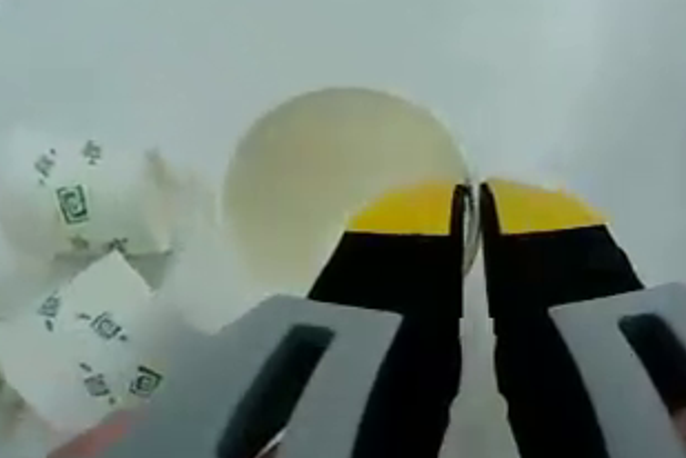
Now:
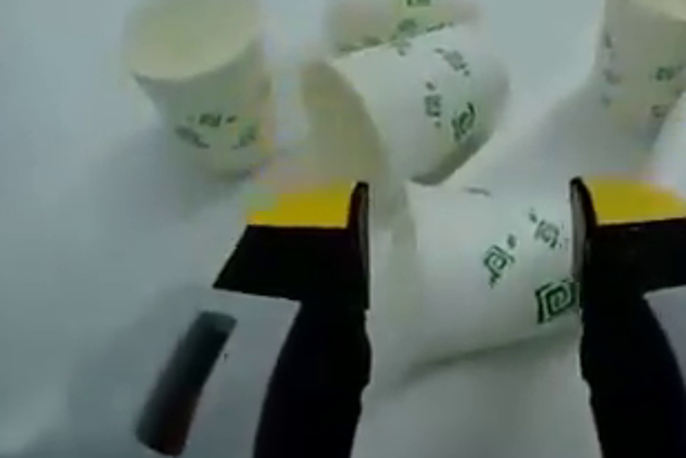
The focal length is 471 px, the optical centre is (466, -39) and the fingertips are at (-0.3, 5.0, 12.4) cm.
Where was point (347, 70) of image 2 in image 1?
[0, 355]
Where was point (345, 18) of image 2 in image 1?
[25, 240]
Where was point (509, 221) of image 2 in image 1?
out of view
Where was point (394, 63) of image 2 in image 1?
[43, 340]
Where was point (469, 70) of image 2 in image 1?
[125, 332]
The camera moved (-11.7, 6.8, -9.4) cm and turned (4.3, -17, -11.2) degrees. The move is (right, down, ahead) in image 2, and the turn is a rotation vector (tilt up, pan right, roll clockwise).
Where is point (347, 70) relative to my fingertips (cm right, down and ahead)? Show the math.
Match in image 1: (0, 355)
Lens distortion: too large to triangulate
Depth by eye ≈ 18.3 cm
Right of the camera ≈ -4.8 cm
Down from the camera ≈ 4.4 cm
From the fingertips = (right, down, depth) - fingertips = (-4.8, 4.4, 18.3) - (-0.3, 5.0, 12.4) = (-4.5, -0.6, 5.9) cm
Is that point where the fingertips would close? no
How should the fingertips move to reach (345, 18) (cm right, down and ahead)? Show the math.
Match in image 1: (25, 240)
Lens distortion: too large to triangulate
Depth by eye ≈ 25.4 cm
Right of the camera ≈ -6.7 cm
Down from the camera ≈ 3.2 cm
From the fingertips = (right, down, depth) - fingertips = (-6.7, 3.2, 25.4) - (-0.3, 5.0, 12.4) = (-6.4, -1.8, 13.0) cm
Is that point where the fingertips would close? no
